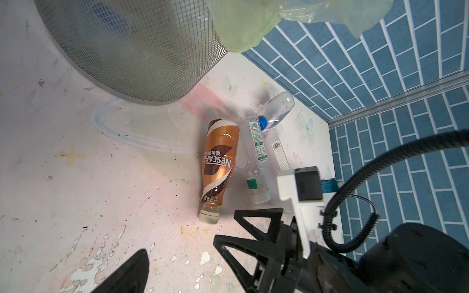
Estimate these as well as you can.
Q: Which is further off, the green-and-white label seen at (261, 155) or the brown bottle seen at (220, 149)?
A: the green-and-white label
